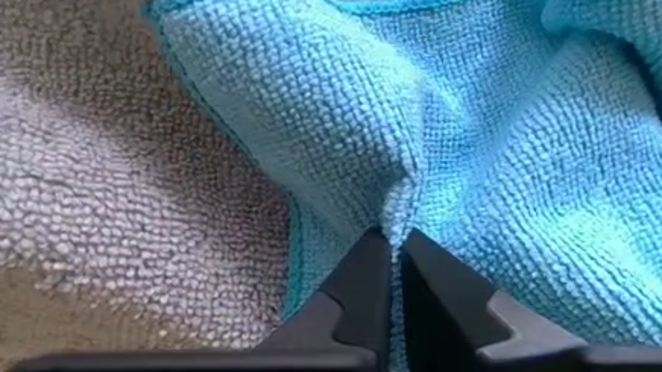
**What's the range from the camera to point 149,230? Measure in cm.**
11.2 cm.

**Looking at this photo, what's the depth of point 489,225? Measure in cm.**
About 10.7 cm.

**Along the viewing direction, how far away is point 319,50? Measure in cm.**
The depth is 10.1 cm.

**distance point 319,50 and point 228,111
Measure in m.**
My estimate is 0.024 m.

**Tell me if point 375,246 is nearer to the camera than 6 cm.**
No

